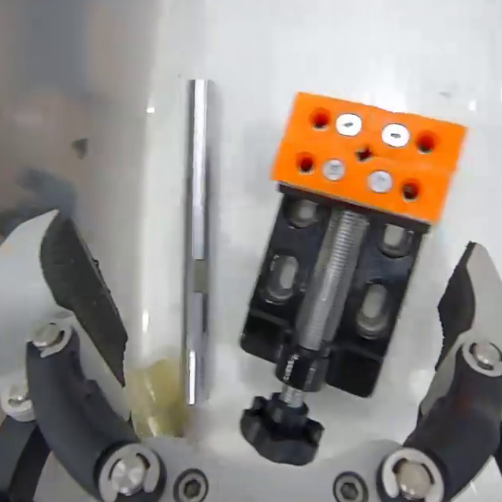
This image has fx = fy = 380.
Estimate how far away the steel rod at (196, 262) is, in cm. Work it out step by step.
Actual span ≈ 15.6 cm
Endpoints: (194, 405), (199, 80)
Span in pixels = √((199 - 194)² + (405 - 80)²) = 325 px
Distance = focal length · actual span / span in pixels = 380 · 15.6 / 325 = 18.2 cm
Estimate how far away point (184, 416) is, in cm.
17.6
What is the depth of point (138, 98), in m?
0.189
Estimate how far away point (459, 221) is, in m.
0.157
